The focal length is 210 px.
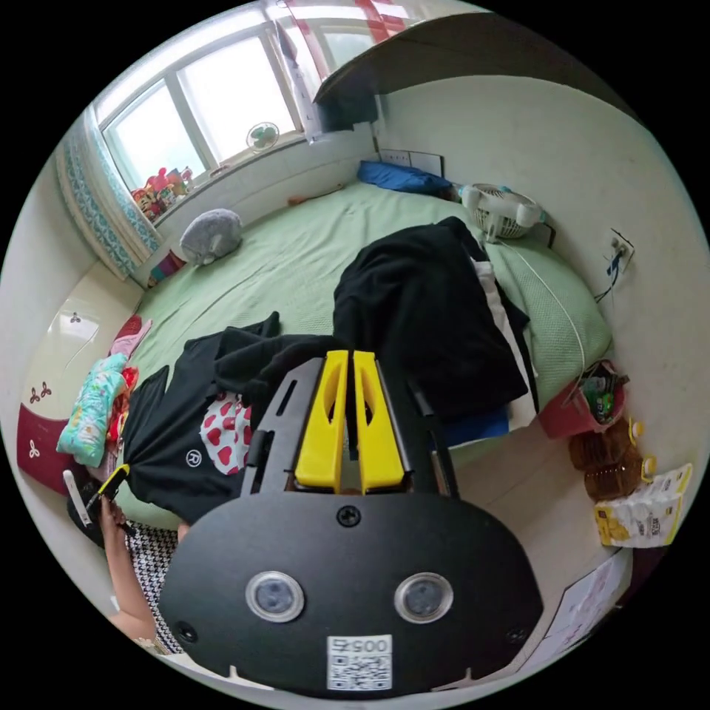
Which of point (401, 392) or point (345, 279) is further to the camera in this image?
point (345, 279)

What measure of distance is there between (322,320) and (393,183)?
944 millimetres

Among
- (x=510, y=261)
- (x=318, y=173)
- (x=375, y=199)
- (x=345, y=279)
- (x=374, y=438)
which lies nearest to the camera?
(x=374, y=438)

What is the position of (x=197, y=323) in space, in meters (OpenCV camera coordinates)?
(-0.579, -0.120, 0.612)

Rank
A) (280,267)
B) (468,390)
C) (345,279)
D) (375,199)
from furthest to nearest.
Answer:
(375,199)
(280,267)
(345,279)
(468,390)

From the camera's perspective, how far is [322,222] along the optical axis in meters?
0.79

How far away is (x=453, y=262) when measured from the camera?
0.747ft

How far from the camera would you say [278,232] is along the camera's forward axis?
89.1 centimetres

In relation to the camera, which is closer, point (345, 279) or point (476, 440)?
point (476, 440)

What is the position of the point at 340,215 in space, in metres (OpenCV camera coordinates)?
(-0.074, -0.626, 0.792)

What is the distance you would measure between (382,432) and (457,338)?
188mm

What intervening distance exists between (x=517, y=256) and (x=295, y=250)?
737 mm

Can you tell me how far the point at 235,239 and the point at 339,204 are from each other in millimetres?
604

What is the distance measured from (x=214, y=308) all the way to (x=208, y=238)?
571 mm

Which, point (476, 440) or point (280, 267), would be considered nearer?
point (476, 440)

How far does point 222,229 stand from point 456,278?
117.0 cm

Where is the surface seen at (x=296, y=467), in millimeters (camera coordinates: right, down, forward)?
(-20, 37, 61)

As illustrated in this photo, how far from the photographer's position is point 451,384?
21.7cm

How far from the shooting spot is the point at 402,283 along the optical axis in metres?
0.27

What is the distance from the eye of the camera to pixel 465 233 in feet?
0.81

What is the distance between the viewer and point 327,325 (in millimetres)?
438

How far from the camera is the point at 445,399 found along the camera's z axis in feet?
0.71

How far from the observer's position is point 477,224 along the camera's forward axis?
19.81 inches
